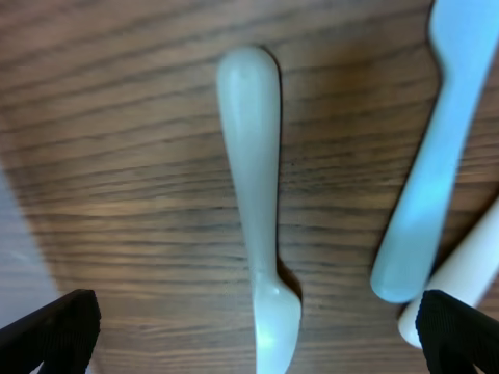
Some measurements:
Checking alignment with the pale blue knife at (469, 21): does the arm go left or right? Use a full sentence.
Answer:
For alignment with the pale blue knife at (469, 21), the direction of travel is right.
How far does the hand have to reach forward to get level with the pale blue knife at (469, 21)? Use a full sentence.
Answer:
Along the tool axis, the pale blue knife at (469, 21) sits beyond the tool tip by 48 millimeters.
